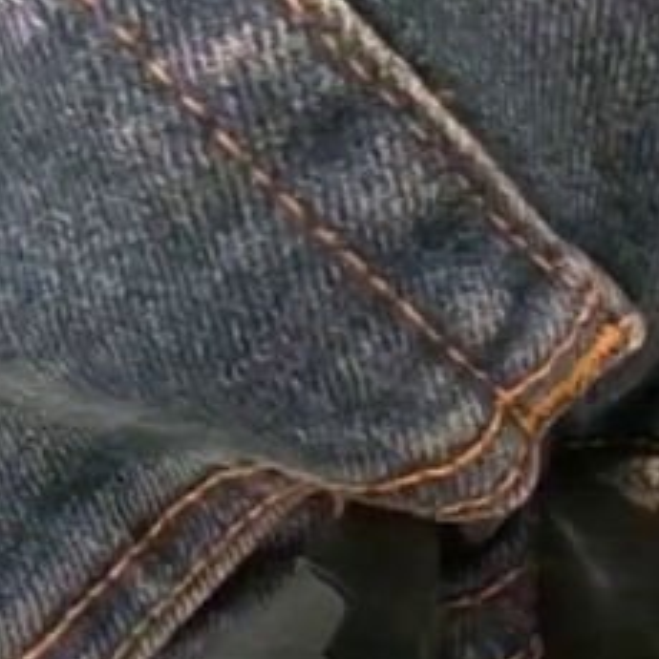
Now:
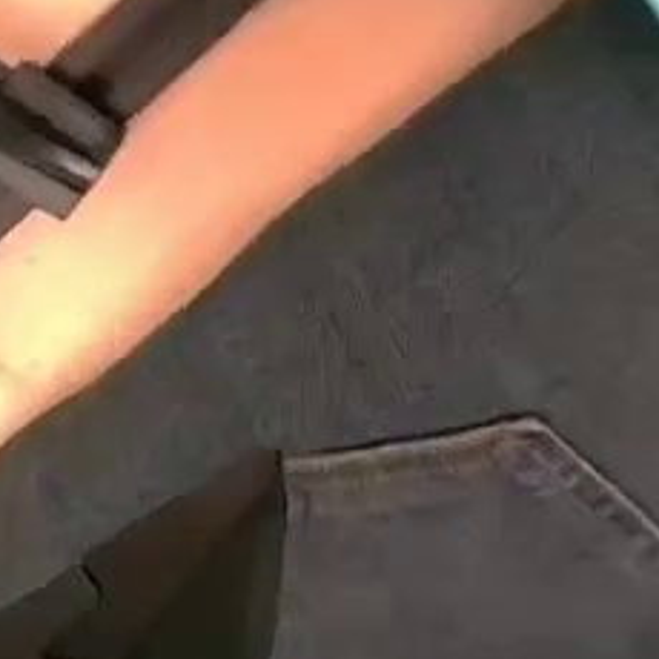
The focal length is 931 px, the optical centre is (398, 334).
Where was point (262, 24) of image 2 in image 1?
out of view
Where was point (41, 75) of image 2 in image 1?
out of view
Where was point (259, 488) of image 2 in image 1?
on the gripper
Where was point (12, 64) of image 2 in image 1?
out of view
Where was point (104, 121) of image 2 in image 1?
out of view
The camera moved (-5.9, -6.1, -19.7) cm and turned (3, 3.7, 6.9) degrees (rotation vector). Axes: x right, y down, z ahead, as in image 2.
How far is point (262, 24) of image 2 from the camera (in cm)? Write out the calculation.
Match in image 1: out of view, so can't triangulate
Depth ≈ 21.0 cm
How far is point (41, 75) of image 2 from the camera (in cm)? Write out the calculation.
Match in image 1: out of view, so can't triangulate
Depth ≈ 19.3 cm
